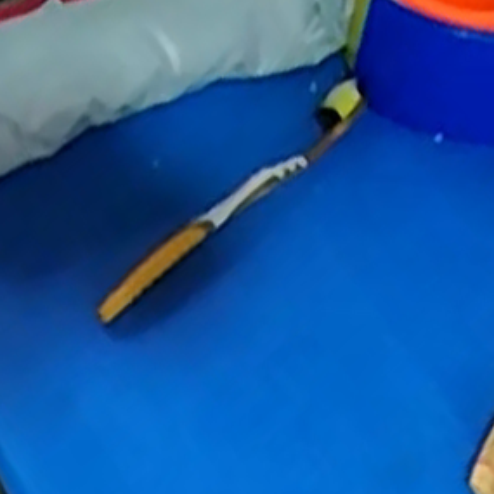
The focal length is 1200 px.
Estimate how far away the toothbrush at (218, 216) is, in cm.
52.3
